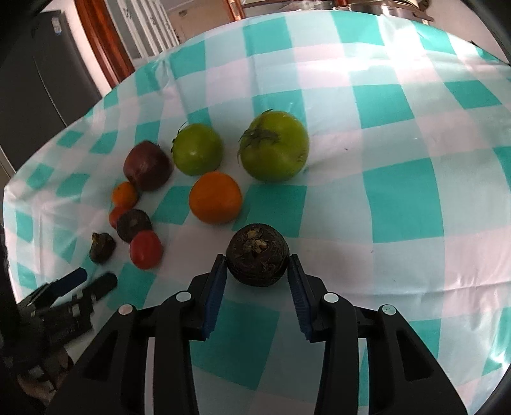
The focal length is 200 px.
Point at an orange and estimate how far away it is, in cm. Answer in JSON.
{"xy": [215, 199], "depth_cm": 15.1}
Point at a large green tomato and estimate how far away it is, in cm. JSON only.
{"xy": [274, 146], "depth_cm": 14.9}
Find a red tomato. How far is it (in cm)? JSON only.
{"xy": [146, 250], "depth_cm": 14.8}
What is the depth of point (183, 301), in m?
0.071
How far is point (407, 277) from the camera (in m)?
0.093
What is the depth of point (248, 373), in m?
0.089
